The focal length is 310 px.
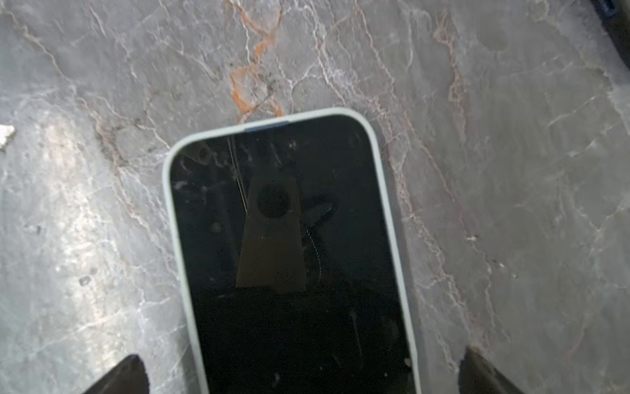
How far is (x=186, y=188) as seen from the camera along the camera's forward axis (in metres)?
0.10

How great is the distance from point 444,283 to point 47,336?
14.6 centimetres

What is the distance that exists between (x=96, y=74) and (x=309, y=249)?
0.10 meters

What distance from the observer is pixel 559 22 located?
137 mm

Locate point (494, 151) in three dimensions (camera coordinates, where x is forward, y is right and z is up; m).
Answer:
(0.131, 0.072, 0.017)

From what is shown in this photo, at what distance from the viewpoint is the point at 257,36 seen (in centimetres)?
11.8

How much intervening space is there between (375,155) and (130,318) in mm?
103

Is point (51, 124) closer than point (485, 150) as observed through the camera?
Yes

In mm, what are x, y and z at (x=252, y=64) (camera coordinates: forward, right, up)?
(117, -24, 47)

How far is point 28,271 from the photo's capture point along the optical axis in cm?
10.4

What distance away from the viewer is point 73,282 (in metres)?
0.11

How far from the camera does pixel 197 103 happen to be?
4.48 inches

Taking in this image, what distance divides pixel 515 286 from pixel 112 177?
160 millimetres

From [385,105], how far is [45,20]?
12.7 centimetres

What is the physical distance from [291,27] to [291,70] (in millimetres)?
16

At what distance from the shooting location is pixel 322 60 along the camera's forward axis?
0.398ft

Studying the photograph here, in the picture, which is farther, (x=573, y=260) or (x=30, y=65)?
(x=573, y=260)

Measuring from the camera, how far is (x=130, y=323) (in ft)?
0.36

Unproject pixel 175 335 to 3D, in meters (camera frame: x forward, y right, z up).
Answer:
(0.111, -0.051, -0.046)

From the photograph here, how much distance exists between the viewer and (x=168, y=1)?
0.371ft
